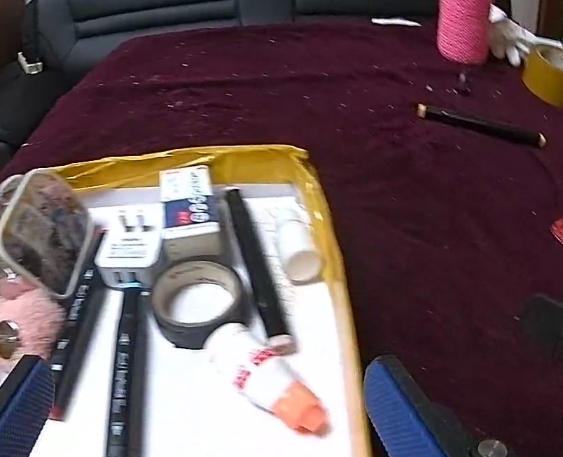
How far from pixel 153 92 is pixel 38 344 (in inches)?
14.99

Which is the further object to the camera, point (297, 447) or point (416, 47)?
point (416, 47)

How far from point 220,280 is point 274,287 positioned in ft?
0.116

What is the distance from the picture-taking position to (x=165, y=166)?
0.322 m

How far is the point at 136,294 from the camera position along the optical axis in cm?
25.2

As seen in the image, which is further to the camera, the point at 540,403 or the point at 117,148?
the point at 117,148

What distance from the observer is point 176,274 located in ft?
0.857

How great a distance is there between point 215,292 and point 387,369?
174 millimetres

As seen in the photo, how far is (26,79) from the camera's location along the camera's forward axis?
4.107 feet

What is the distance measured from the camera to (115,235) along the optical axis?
0.888 feet

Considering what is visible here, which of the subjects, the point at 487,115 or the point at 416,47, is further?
the point at 416,47

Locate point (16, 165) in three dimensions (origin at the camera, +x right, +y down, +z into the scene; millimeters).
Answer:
(-277, -70, 390)

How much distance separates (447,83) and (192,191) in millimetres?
393

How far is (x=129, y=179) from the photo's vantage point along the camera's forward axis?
0.324 metres

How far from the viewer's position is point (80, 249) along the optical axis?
27.8 centimetres

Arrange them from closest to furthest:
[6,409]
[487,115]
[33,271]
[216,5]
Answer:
[6,409] → [33,271] → [487,115] → [216,5]

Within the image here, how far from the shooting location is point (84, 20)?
135.0 centimetres

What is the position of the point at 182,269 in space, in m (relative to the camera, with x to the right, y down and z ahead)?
(-0.061, 0.025, 0.262)

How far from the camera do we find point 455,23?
537 mm

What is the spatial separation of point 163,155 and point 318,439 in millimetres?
231

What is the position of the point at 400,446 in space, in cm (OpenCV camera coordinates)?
(3.0, 5.0, 9.0)

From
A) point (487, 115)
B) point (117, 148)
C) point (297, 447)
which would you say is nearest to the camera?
point (297, 447)

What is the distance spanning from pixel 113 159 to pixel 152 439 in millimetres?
215
